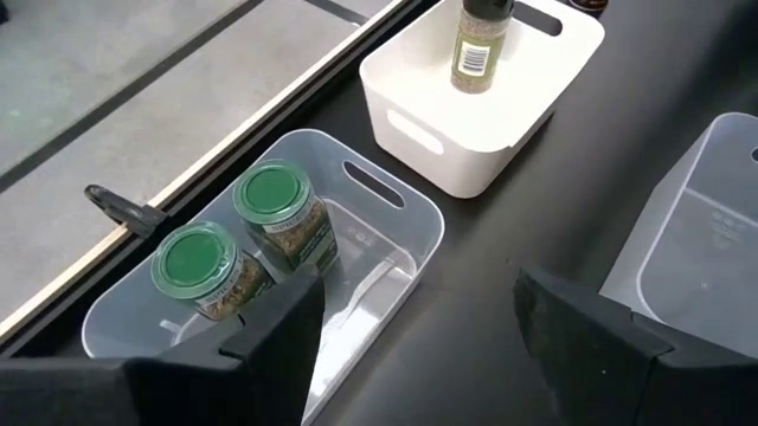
Turn the image upside down: which of the lid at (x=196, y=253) or the spice jar at (x=490, y=23) would now appear higher? The lid
Sweeping a ruler's edge bottom-to-top across the picture, which object does it meet first, the spice jar at (x=490, y=23) or the green-lidded jar at (x=209, y=276)? The green-lidded jar
Which direction, as seen by the camera, would carry the spice jar at (x=490, y=23) toward the green-lidded jar at (x=209, y=276) rather than away from it: left or right? Left
To push the spice jar at (x=490, y=23) away from the lid, should I put my hand on the right or left side of the spice jar at (x=490, y=23), as seen from the camera? Left
Would the lid get closer to the centre if the camera's view shifted left? Yes
